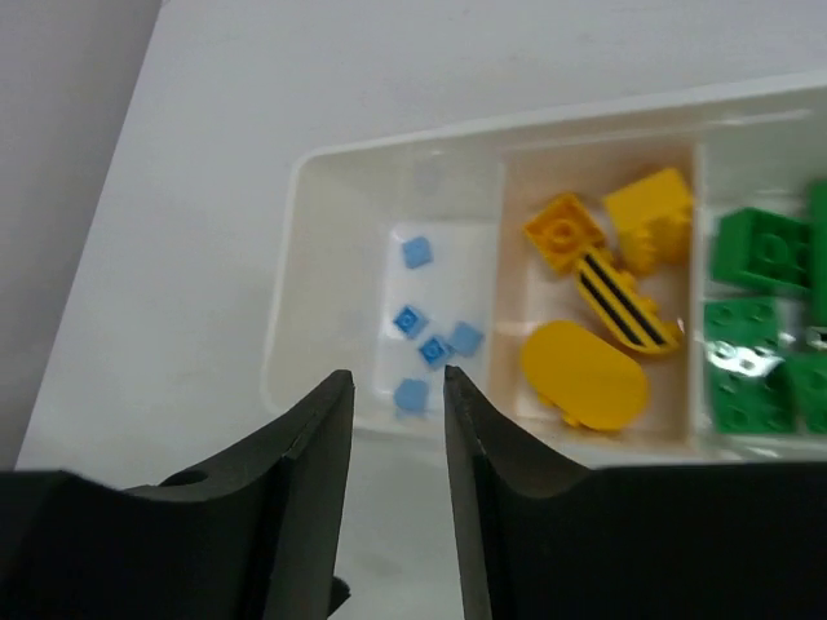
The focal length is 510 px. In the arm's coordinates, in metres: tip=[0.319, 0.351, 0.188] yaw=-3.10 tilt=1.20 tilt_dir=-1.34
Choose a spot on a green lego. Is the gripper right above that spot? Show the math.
Green lego: at (763, 246)
Spot straight below the gripper: (530, 416)
Error right in the picture ≈ 0.117 m
Error up in the picture ≈ 0.067 m
Picture right, in the arm's axes = (cos(yaw), sin(yaw)) = (cos(-3.10), sin(-3.10)) = (-0.999, -0.042)
Picture up, in the arm's axes = (-sin(yaw), cos(yaw)) = (0.042, -0.999)
Move = error right × picture right + error up × picture up = 0.117 × (-0.999, -0.042) + 0.067 × (0.042, -0.999) = (-0.114, -0.072) m
Goal = tip + move = (0.319, 0.351) + (-0.114, -0.072) = (0.205, 0.279) m
Distance to move = √((-0.114)² + (-0.072)²) = 0.135 m
Lined up (within 0.02 m)? 0.135 ≥ 0.02, so no
